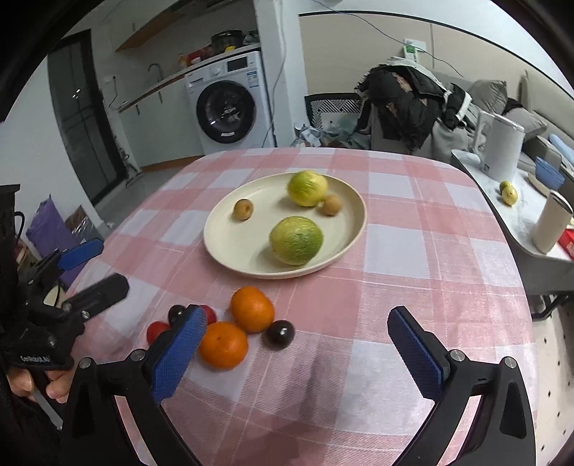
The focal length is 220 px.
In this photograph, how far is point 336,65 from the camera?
1.266 m

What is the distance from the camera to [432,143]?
2.872ft

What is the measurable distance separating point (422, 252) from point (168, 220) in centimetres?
38.5

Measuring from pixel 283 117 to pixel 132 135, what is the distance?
175.5 cm

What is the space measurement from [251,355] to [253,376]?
0.019 meters

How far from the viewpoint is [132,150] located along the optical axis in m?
1.779

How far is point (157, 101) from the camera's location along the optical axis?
1.310 m

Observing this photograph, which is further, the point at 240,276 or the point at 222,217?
the point at 222,217

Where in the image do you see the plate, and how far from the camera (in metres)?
(229,246), 0.258 metres

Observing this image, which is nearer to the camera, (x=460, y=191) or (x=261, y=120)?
(x=460, y=191)

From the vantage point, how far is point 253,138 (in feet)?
4.431

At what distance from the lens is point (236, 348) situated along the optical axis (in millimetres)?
146

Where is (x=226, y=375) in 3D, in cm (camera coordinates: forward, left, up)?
(15.4, 5.8, -10.6)

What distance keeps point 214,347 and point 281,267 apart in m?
0.108

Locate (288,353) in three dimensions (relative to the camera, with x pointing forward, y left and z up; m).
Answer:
(0.165, 0.007, -0.086)

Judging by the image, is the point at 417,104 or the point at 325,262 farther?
the point at 417,104

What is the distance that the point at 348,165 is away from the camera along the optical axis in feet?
1.274

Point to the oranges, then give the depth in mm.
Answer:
[250, 308], 161 mm

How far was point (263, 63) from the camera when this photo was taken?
0.992 meters
